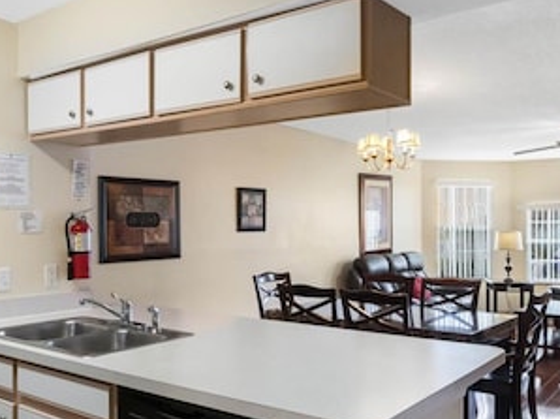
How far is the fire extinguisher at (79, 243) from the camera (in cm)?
312.7
